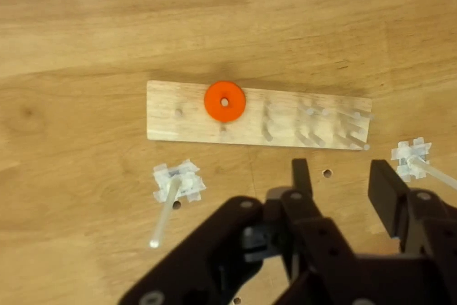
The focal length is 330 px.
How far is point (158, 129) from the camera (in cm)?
30.1
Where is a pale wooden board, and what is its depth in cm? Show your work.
Pixel: (162, 125)
Opposite edges: (146, 109), (370, 122)
Size in pixels = sqrt((370 - 146)**2 + (122 - 109)**2) = 224 px
True size ~ 21.5 cm
Depth = focal length * true size / size in pixels = 330 * 21.5 / 224 = 31.7 cm
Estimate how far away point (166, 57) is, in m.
0.301
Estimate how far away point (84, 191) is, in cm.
31.2
